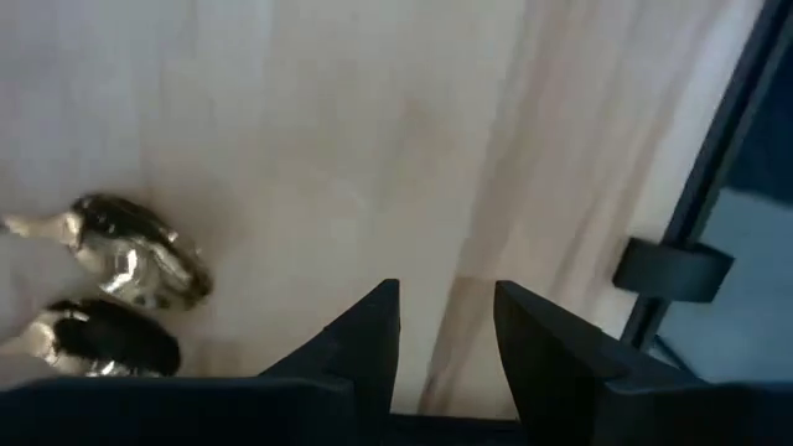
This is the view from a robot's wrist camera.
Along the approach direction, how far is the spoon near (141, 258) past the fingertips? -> 42 millimetres
